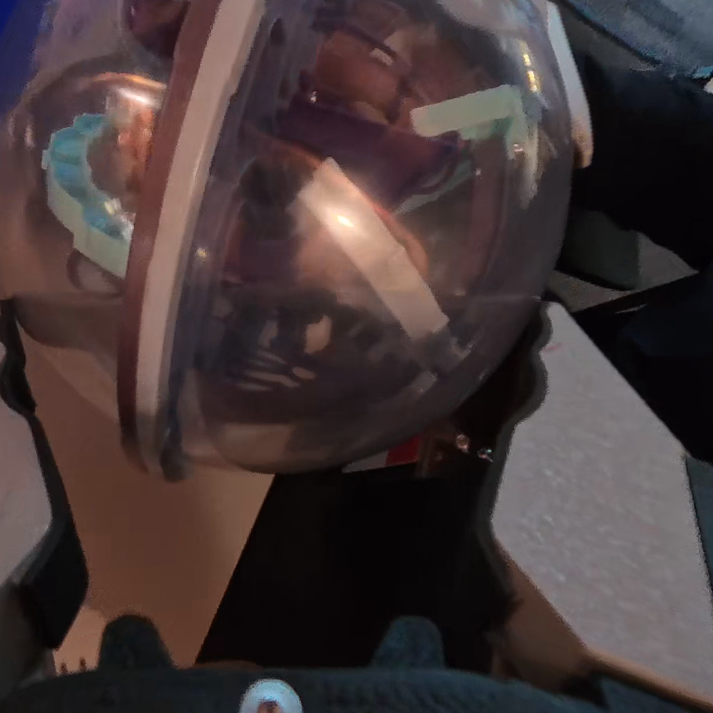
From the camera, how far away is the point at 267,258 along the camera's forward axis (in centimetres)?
9.3

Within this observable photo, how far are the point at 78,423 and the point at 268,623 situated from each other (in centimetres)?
22.0

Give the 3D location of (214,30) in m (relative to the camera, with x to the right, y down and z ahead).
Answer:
(-0.022, -0.049, 0.078)

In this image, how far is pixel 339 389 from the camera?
109mm

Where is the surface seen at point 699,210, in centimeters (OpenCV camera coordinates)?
(23.1, -10.3, 41.5)

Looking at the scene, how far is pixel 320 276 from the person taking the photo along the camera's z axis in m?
0.097

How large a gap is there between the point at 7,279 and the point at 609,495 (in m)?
0.117

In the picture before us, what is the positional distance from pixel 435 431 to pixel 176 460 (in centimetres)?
31.7

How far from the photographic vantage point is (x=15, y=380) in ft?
0.299

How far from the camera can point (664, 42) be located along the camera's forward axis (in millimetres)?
1977

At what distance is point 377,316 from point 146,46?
64 mm

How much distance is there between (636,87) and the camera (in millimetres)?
389

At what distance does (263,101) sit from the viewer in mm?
87

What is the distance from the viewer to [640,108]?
0.390m

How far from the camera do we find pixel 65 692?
49 millimetres

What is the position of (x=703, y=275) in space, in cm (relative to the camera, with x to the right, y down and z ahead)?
(21.9, -5.4, 39.2)
